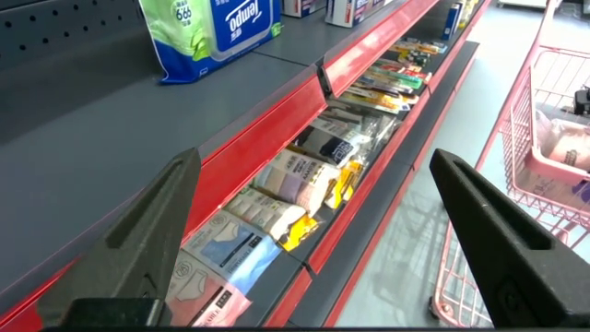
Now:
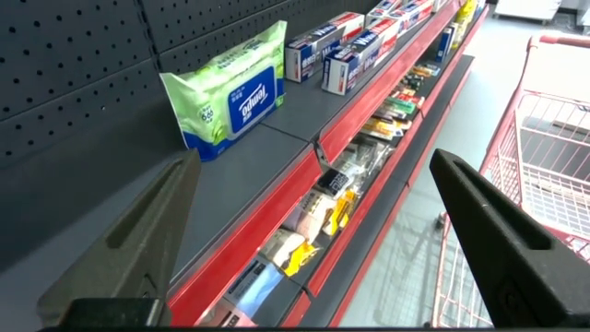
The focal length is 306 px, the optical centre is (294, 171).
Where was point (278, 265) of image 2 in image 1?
[276, 238]
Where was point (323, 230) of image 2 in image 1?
[325, 202]
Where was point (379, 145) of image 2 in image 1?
[385, 118]
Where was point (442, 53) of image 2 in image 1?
[449, 30]
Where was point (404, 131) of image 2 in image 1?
[411, 105]
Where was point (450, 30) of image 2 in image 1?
[458, 6]
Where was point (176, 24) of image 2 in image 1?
out of view
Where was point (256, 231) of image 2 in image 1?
[245, 157]
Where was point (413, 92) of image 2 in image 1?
[419, 69]
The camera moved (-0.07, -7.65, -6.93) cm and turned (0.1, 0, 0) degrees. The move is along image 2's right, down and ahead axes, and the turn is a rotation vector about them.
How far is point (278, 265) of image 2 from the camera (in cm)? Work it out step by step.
Same point in image 1: (276, 238)
Lens distortion: small
Without the rotation = (276, 238) rotated by (-0.1, 0, 0) degrees = (276, 239)
Parallax in y = 239 - 265 = -26 px
Pixels from centre = 239 - 171 = 68 px
Depth = (focal length * move down - pixels from centre * move ahead) / parallax = (306 * (-7.65) - 68 * (-6.93)) / (-26) = (-2340.9 - (-471.24)) / (-26) = -1869.66 / (-26) = 71.9 cm
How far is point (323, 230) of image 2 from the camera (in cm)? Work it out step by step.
Same point in image 1: (325, 202)
Lens distortion: small
Without the rotation = (325, 202) rotated by (-0.1, 0, 0) degrees = (325, 203)
Parallax in y = 203 - 230 = -27 px
Pixels from centre = 203 - 171 = 32 px
Depth = (focal length * move down - pixels from centre * move ahead) / parallax = (306 * (-7.65) - 32 * (-6.93)) / (-27) = (-2340.9 - (-221.76)) / (-27) = -2119.14 / (-27) = 78.5 cm
